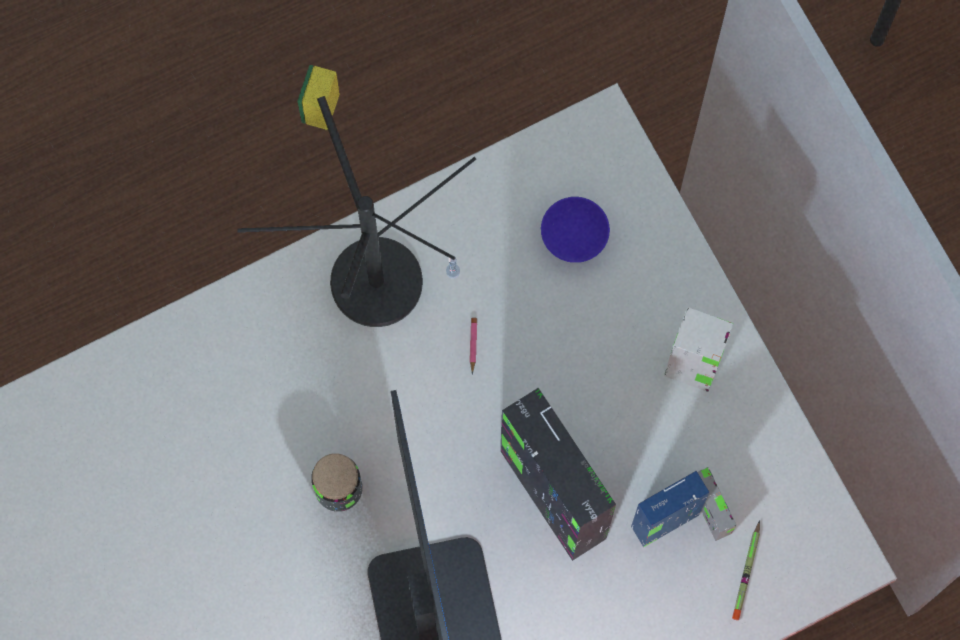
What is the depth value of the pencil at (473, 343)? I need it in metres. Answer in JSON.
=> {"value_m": 3.74}
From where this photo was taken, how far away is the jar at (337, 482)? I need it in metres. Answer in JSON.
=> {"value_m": 3.60}
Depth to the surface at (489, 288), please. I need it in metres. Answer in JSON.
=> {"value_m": 3.77}
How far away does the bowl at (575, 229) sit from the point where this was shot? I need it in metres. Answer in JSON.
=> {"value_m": 3.79}
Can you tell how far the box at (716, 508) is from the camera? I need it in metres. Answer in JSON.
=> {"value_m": 3.62}
